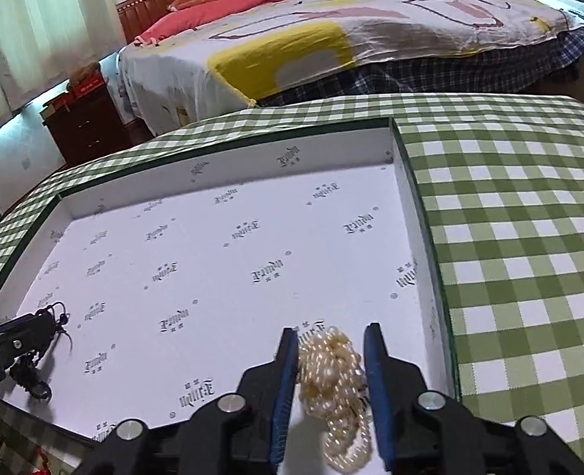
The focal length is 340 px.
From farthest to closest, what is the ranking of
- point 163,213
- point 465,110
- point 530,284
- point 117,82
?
point 117,82 → point 465,110 → point 163,213 → point 530,284

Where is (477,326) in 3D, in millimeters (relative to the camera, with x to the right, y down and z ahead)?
(82, 39, 131)

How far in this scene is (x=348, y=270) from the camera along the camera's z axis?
17.2 centimetres

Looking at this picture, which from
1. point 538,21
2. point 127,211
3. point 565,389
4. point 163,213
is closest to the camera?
point 565,389

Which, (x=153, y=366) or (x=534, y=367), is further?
(x=153, y=366)

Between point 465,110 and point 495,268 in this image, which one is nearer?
point 495,268

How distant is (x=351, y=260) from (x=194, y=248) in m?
0.103

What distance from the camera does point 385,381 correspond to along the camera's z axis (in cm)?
8.0

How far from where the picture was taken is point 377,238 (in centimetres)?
18.3

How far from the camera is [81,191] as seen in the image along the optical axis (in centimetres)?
29.0

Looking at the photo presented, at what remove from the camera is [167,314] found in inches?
7.12

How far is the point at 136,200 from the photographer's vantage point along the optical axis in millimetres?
284

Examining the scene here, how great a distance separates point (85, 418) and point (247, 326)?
0.109m

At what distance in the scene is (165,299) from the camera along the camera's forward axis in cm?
19.0

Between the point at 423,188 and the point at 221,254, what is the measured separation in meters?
0.137

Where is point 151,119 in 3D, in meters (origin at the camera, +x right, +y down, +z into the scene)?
(-0.536, -0.443, 1.151)

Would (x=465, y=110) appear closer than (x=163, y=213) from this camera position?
No

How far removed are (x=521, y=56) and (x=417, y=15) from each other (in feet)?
1.229

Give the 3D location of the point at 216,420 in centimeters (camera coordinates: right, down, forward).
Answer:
(-1.8, 4.1, 6.8)

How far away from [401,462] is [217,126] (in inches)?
15.94

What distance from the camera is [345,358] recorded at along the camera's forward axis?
0.115m

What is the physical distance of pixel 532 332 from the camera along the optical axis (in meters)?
0.120

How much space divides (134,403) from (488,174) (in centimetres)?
25.8
